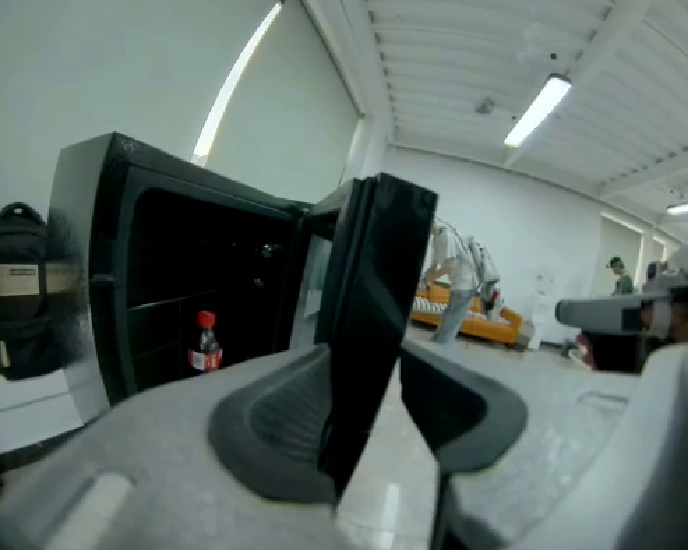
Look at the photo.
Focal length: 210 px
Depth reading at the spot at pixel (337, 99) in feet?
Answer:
~5.3 ft
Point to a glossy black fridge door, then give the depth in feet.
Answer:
(377, 306), 0.4 ft
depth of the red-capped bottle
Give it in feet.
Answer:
~1.1 ft
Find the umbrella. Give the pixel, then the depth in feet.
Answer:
no umbrella visible
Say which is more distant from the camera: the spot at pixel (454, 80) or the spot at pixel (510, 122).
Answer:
the spot at pixel (510, 122)
